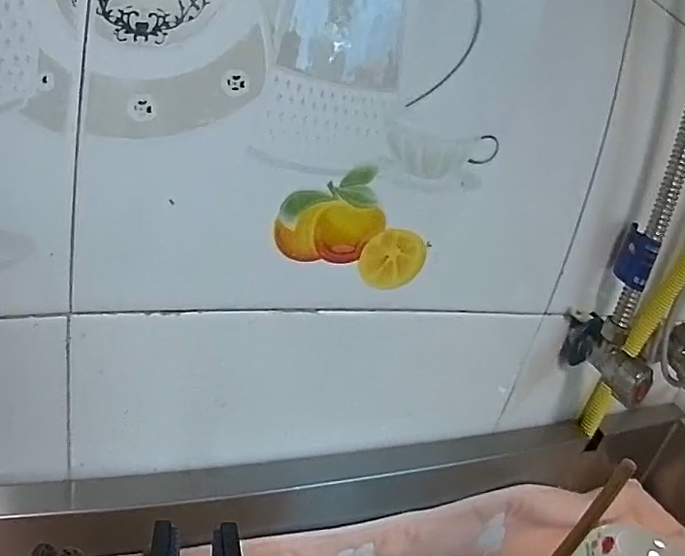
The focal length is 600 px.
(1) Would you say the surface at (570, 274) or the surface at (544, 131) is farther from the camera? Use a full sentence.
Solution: Ranking the surface at (570, 274) and the surface at (544, 131) by depth, the farther comes out as the surface at (570, 274).
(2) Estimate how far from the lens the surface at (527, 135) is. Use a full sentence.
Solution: Seen from the camera, the surface at (527, 135) lies at a depth of 35.2cm.
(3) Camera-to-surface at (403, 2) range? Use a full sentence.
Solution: The distance between the camera and the surface at (403, 2) comes out to 27.9cm.
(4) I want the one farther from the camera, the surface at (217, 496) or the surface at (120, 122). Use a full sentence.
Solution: Ranking the surface at (217, 496) and the surface at (120, 122) by depth, the farther comes out as the surface at (217, 496).
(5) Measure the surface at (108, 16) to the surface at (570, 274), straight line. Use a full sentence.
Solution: Taking depth into account, the surface at (108, 16) and the surface at (570, 274) are 35.3cm apart.
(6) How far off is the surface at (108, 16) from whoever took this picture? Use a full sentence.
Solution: Looking through the camera, the surface at (108, 16) is about 21.9cm away.
